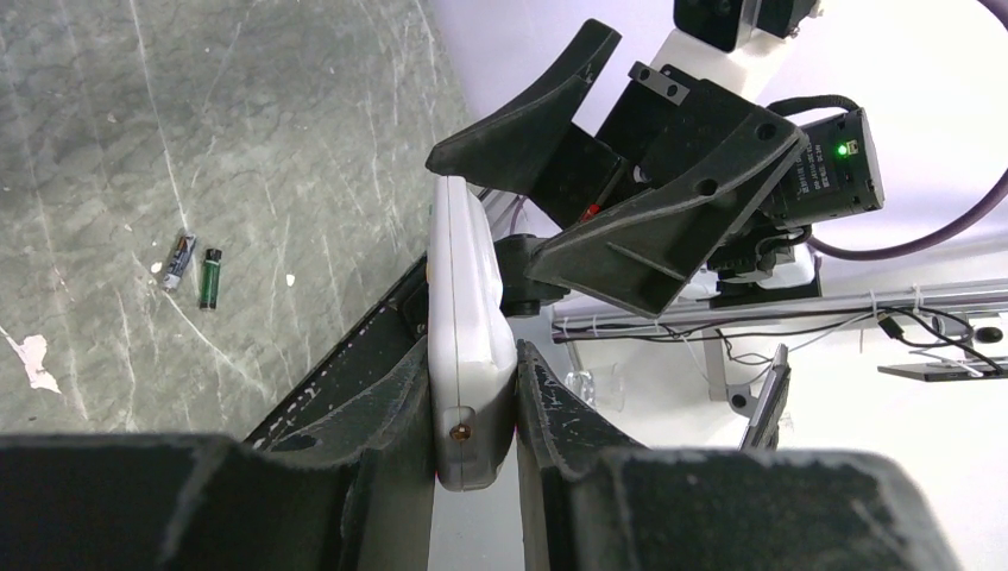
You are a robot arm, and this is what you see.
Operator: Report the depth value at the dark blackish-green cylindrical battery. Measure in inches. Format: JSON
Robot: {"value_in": 14.1}
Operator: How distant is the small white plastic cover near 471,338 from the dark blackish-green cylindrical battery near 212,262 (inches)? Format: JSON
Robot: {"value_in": 12.4}
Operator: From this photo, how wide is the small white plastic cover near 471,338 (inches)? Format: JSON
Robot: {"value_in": 0.7}
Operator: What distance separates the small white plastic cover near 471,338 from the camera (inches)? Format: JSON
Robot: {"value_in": 4.5}
